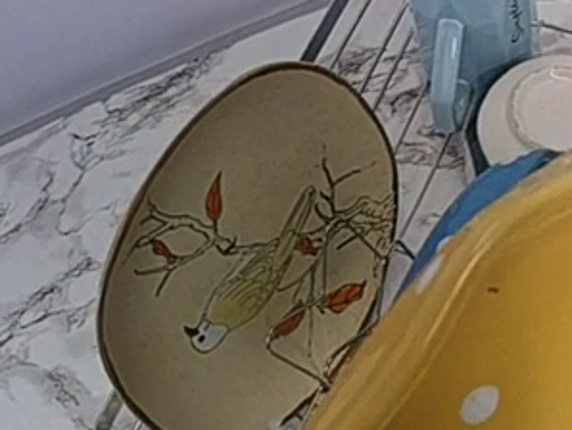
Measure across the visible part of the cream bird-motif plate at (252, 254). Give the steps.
True size ≈ 19.1 cm
Edges: (140, 420), (361, 99)
Size in the image = sqrt((361 - 140)^2 + (420 - 99)^2) = 390 px
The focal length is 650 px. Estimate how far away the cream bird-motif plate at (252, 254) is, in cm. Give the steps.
Depth = focal length * true size / size in the image = 650 * 19.1 / 390 = 31.8 cm
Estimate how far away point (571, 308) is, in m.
0.110
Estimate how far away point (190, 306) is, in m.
0.298
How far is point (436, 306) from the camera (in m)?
0.079
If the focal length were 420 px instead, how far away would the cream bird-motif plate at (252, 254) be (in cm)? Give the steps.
Depth = focal length * true size / size in the image = 420 * 19.1 / 390 = 20.6 cm
